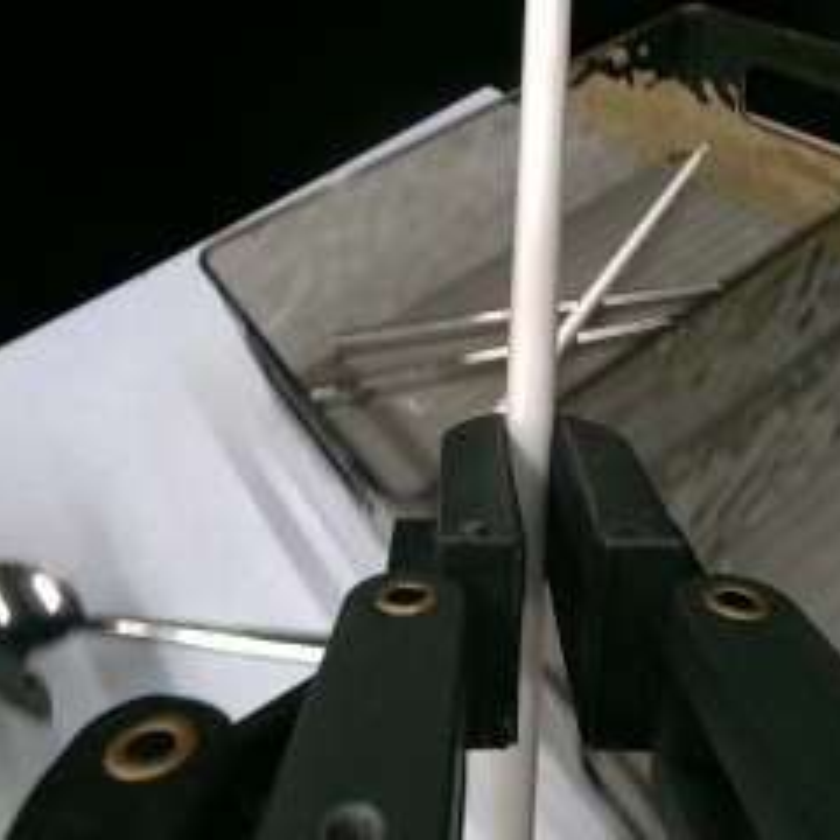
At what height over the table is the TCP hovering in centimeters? 14.5
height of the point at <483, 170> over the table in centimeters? 4.8
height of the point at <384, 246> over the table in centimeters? 3.8
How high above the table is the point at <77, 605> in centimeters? 0.0
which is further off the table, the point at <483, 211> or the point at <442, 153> point at <442, 153>
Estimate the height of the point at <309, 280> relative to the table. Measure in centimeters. 4.2
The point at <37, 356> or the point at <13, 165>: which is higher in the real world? point at <13, 165>
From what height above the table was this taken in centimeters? 23.5
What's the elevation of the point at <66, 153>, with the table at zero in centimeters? 1.6
